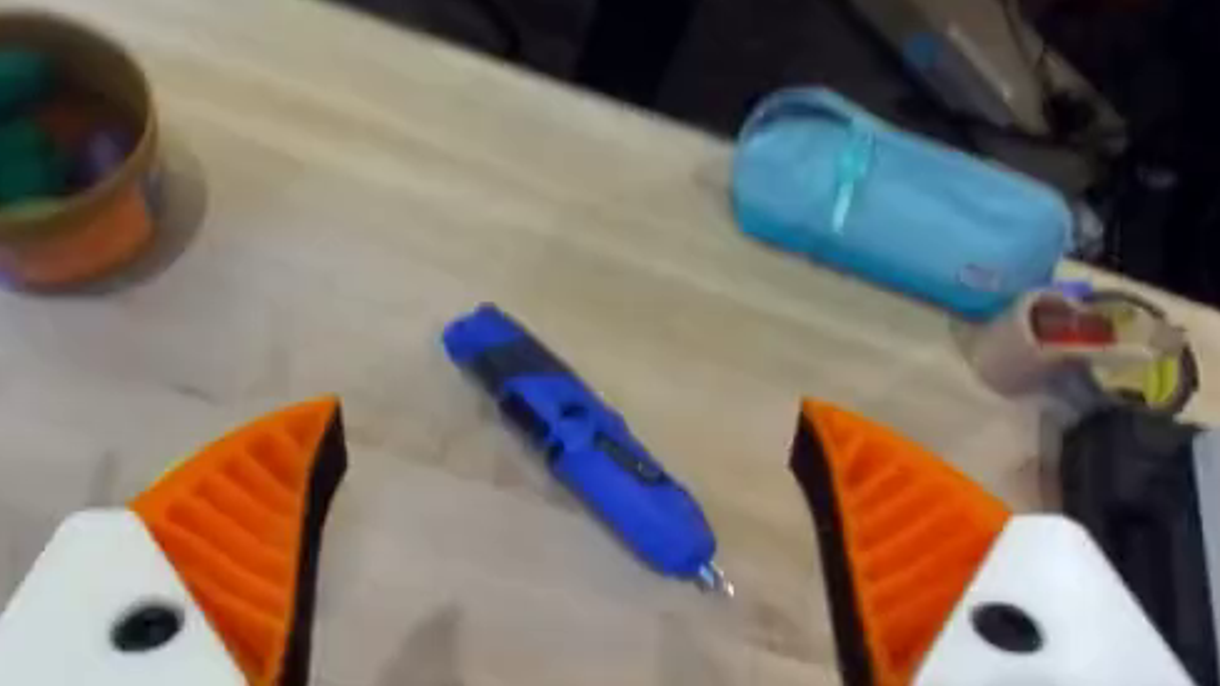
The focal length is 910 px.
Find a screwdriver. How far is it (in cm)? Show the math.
Position in the image: (582, 447)
Edge pixels: (459, 318), (727, 586)
Span in pixels = √((727 - 459)² + (586 - 318)²) = 379 px
Physical span ≈ 22.6 cm
Distance = focal length × physical span / span in pixels = 910 × 22.6 / 379 = 54.3 cm
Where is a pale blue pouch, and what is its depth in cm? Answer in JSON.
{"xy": [894, 203], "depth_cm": 60.7}
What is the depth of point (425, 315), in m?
0.579
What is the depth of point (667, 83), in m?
1.749
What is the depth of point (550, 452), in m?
0.520
